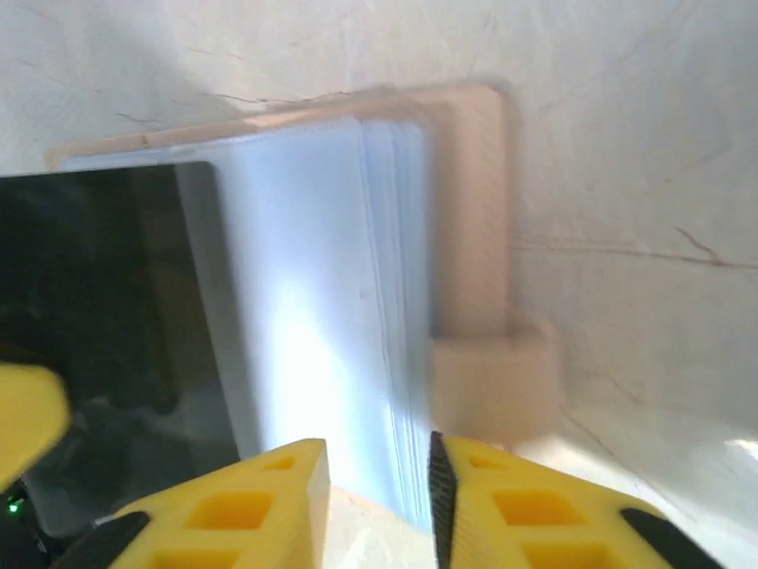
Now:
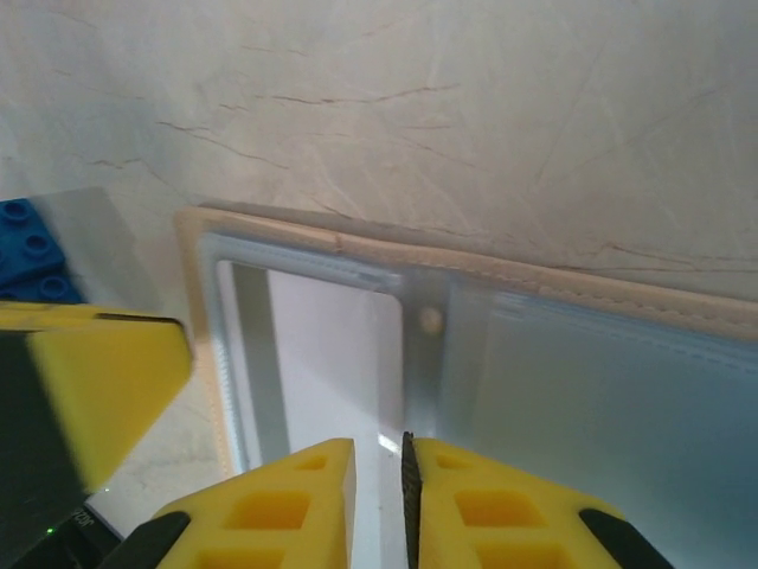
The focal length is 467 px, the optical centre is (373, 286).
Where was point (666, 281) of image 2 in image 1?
[528, 259]
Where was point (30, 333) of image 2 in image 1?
out of view
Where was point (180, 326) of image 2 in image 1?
moved
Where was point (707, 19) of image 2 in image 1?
[544, 48]
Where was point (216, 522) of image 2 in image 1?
on the gripper
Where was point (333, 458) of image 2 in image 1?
on the gripper
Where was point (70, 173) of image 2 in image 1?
[35, 159]
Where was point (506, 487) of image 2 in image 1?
on the gripper
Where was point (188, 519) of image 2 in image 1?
on the gripper
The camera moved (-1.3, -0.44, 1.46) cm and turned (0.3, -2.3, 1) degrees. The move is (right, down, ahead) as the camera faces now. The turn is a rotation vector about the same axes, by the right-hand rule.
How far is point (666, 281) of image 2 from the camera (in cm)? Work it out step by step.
Same point in image 1: (528, 259)
Lens distortion: small
With the camera's turn undone = (528, 259) rotated by (-0.3, 2.3, -1) degrees = (549, 258)
Disparity in x = 549 − 666 = -117 px
Pixels from centre = 549 − 373 = 176 px
Depth = (focal length × move right − pixels from centre × move ahead) ÷ disparity = (467 × (-1.3) − 176 × 1.46) ÷ (-117) = (-607.1 − 256.96) ÷ (-117) = -864.06 ÷ (-117) = 7.4 cm
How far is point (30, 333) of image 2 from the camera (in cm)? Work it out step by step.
Same point in image 1: out of view, so can't triangulate
Depth by eye ≈ 8.9 cm
